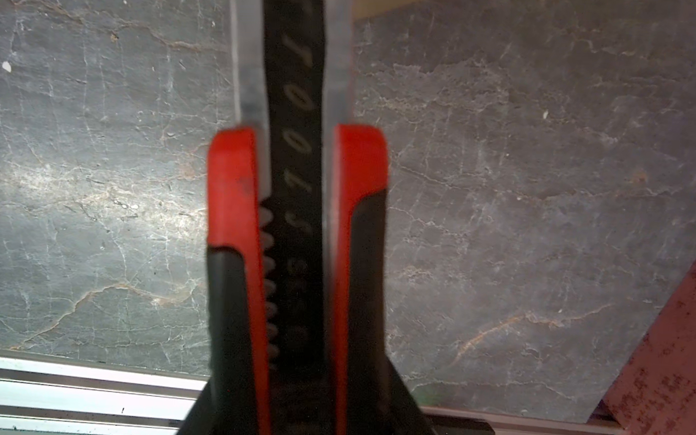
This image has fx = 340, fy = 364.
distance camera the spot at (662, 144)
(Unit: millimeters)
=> Around 340 millimeters.
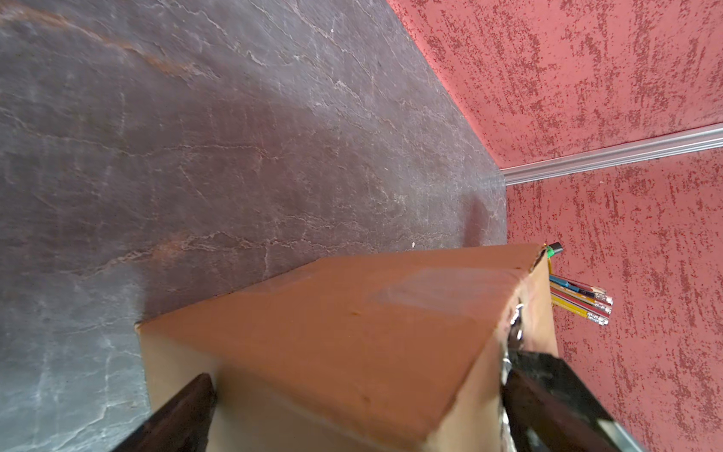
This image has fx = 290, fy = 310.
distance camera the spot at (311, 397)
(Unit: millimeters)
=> Around 64 millimeters.
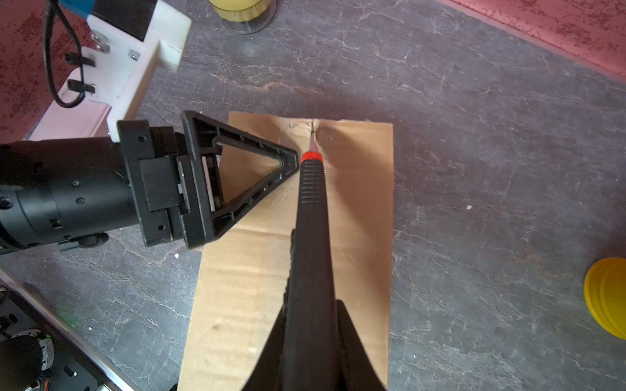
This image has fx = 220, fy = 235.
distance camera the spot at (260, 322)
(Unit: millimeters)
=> Around 143 millimeters.
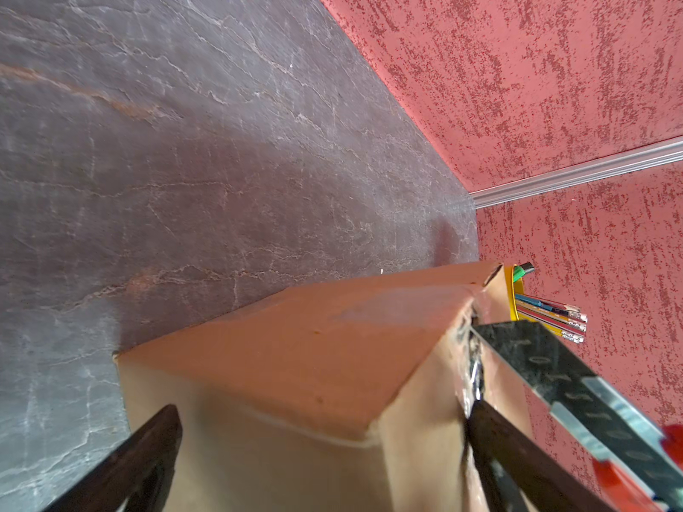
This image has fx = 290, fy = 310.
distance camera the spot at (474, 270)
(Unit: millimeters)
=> Around 145 millimeters.
